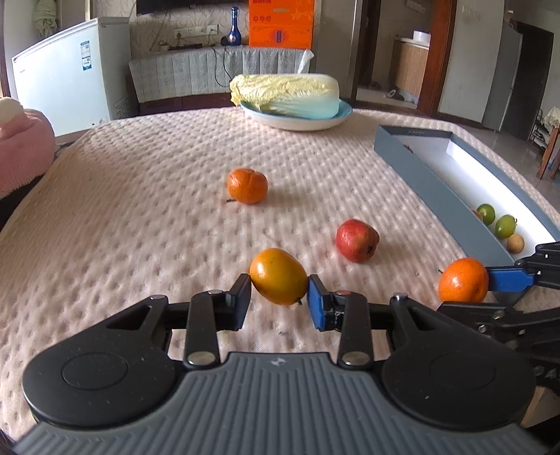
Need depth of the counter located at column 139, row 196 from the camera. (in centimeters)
About 26.7 centimeters
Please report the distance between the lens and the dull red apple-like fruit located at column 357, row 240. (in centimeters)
About 19.8 centimeters
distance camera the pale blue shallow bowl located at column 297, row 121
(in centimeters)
About 37.9 centimeters
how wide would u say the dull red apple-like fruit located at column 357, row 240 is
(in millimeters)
About 36 millimeters
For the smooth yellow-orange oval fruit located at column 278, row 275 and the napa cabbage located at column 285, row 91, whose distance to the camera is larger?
The napa cabbage
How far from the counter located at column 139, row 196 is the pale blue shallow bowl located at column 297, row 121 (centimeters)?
About 25.0 centimeters
